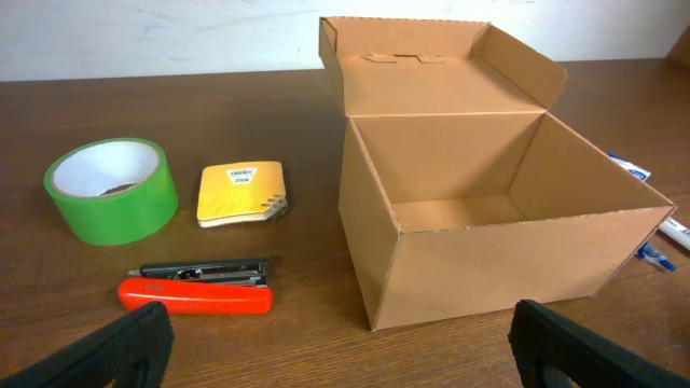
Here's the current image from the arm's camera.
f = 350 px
Input: Sweeping upward from the bottom border of the picture, would the yellow spiral notebook be reached after the orange handle?
Output: Yes
Input: Sweeping your eyes across from the left edge, would the orange handle be seen before or after the midpoint?
Output: Before
Input: To make the tape roll bump the yellow spiral notebook by a sideways shove, should the shove go rightward or leftward, as the camera sees it?
Output: Rightward
Input: After rotating the image 180 degrees, does the tape roll appear to the left of the yellow spiral notebook?
Output: No
